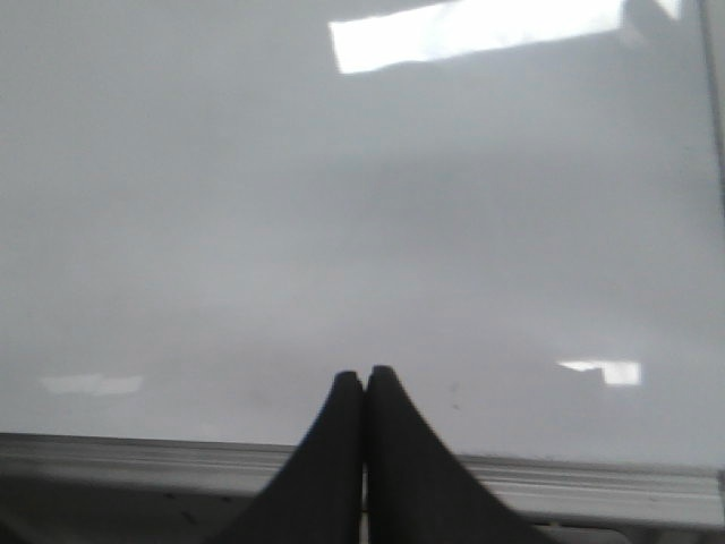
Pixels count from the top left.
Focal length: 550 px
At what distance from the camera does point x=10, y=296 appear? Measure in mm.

244 millimeters from the camera.

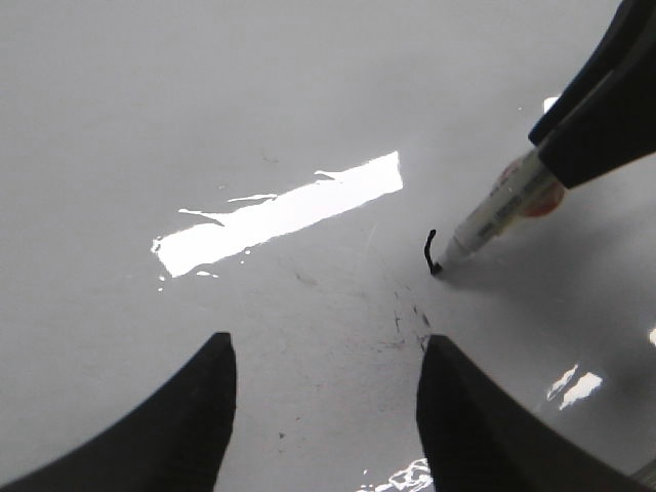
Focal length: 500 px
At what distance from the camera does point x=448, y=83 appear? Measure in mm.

333 millimeters from the camera.

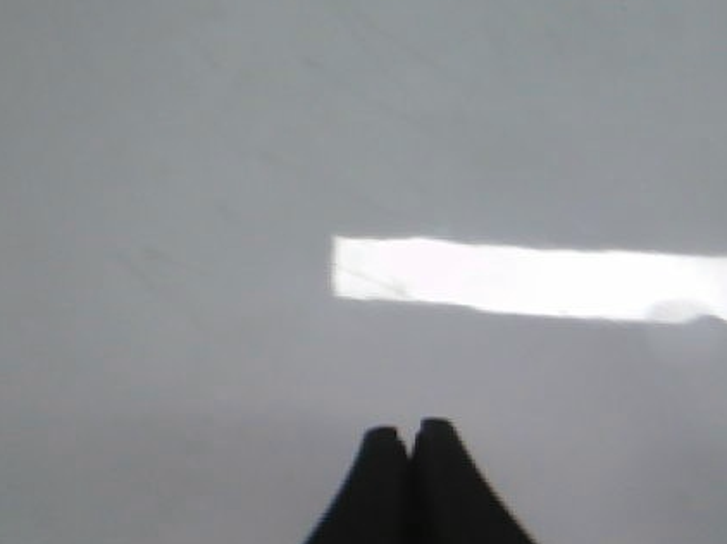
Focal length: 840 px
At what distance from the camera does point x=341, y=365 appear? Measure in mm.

297 millimeters from the camera.

